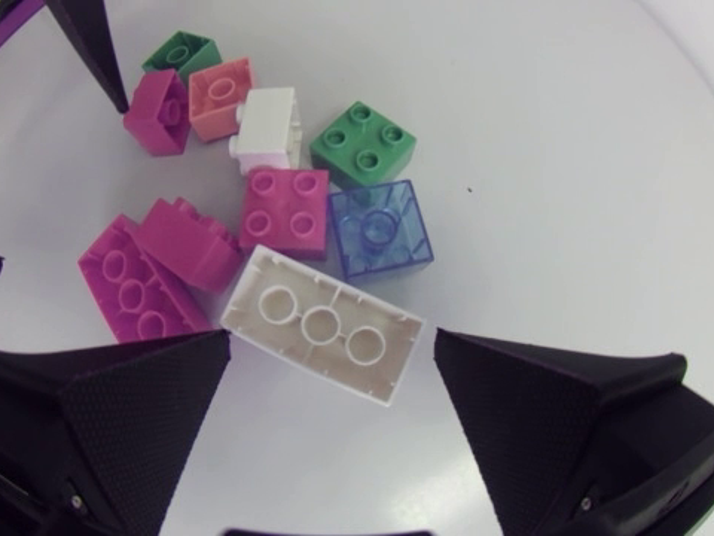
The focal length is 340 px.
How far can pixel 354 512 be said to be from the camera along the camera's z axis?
0.115 m

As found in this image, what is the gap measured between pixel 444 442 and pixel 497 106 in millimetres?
166

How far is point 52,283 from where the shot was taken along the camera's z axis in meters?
0.127

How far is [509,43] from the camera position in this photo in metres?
0.170

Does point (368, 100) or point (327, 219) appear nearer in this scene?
point (327, 219)

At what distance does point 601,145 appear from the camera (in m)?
0.157

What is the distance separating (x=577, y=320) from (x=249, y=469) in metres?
0.159

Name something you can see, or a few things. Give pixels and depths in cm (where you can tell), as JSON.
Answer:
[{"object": "long white brick", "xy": [320, 326], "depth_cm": 10.7}, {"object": "green brick", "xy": [366, 142], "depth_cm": 12.8}, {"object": "clear blue brick", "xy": [378, 231]}, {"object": "square pink brick", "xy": [286, 209], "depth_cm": 11.7}]

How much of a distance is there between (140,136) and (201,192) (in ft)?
0.138

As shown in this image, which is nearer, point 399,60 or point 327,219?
point 327,219

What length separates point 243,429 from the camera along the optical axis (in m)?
0.120

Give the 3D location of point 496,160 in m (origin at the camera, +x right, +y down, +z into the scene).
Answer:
(0.068, -0.051, 0.149)

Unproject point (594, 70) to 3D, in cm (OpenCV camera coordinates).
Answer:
(17.9, -14.1, 17.2)

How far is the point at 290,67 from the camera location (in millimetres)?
157

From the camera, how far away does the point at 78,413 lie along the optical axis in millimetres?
37

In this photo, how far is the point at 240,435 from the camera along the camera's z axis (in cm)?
12.0

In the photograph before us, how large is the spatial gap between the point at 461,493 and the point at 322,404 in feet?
0.243

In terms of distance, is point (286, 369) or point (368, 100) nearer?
point (286, 369)
